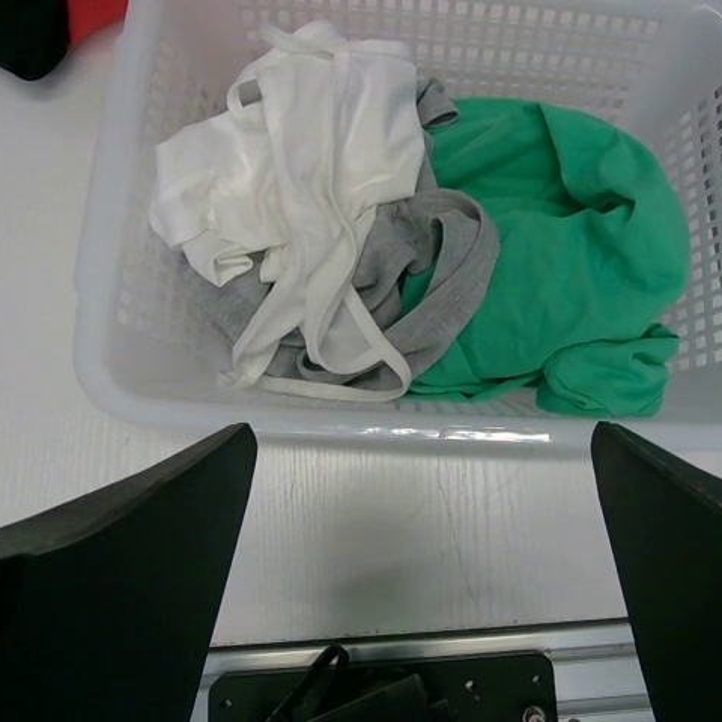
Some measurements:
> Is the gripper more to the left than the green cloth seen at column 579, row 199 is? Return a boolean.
true
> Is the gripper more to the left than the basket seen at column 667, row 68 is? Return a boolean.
true
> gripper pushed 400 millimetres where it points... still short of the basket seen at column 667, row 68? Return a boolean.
false
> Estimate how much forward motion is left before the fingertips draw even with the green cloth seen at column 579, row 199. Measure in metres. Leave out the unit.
0.173
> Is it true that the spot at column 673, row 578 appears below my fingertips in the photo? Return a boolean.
true
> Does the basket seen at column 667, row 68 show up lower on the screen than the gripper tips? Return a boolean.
false
